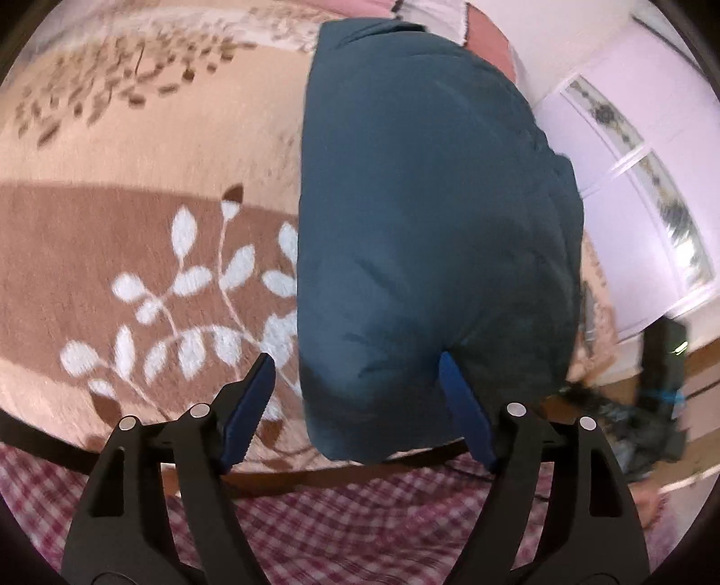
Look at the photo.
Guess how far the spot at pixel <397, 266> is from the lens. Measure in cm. 10.7 cm
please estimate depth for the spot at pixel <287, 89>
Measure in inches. 9.5 in
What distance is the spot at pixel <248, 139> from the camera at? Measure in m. 0.189 m
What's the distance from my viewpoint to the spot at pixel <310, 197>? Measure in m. 0.131 m
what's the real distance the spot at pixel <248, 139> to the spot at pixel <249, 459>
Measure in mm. 228 mm
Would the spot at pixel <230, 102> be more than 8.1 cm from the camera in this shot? yes
